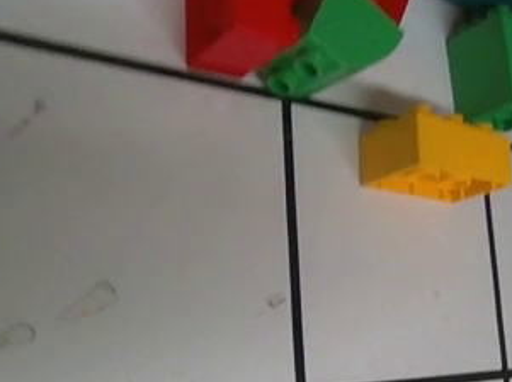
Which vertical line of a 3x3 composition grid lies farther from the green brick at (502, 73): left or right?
Left

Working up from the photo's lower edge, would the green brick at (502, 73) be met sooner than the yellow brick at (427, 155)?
No

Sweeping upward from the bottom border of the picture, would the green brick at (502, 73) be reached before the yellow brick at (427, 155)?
No

